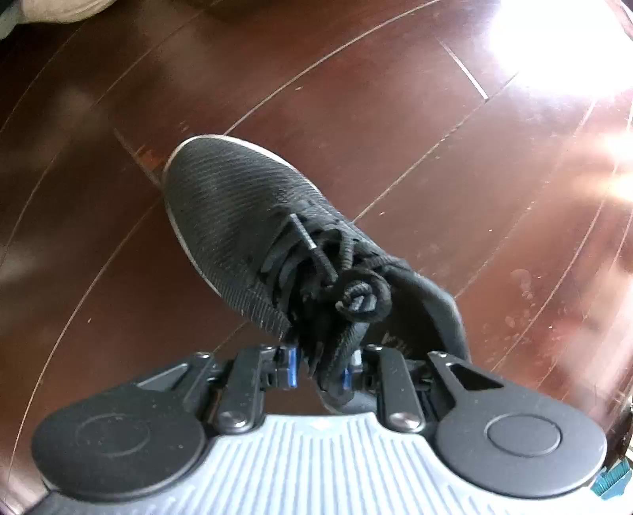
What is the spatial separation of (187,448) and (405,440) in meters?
0.041

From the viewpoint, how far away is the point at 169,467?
0.038 metres

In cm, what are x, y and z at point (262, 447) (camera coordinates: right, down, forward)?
(-0.9, 3.3, 4.8)

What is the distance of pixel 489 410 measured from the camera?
0.052 meters

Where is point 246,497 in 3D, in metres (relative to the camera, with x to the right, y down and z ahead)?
(-0.010, 0.036, 0.036)

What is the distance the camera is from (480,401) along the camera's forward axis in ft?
0.184

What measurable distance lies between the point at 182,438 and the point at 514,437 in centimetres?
6.6

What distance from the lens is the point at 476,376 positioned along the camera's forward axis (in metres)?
0.072

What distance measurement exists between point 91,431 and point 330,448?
0.050m

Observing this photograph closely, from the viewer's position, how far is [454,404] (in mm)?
58

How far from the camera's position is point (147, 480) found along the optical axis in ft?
0.113

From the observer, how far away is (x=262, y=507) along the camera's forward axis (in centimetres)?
3.4

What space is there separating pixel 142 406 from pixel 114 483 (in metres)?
0.024

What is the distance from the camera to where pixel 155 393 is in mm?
61

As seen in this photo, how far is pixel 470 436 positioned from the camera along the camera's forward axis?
4.6cm

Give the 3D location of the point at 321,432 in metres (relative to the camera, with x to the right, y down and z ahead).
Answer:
(0.002, 0.033, 0.053)

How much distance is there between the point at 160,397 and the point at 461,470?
66 millimetres
